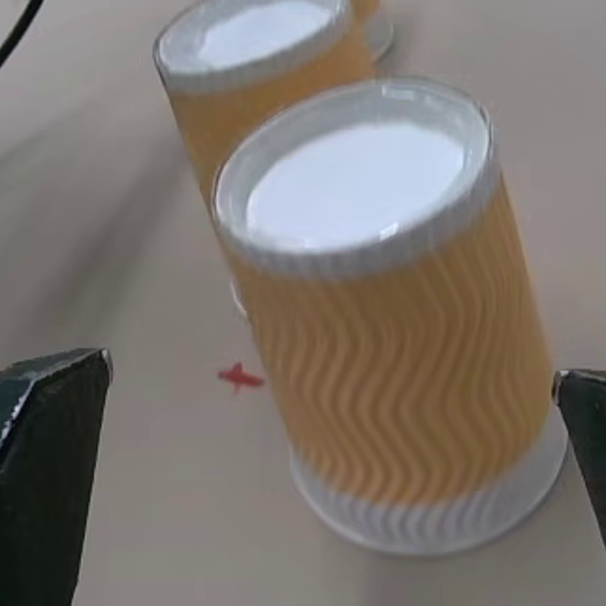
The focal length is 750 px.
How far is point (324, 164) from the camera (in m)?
0.143
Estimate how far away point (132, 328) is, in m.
0.254
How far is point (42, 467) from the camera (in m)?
0.074
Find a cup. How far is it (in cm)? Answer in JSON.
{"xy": [367, 223], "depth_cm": 12.6}
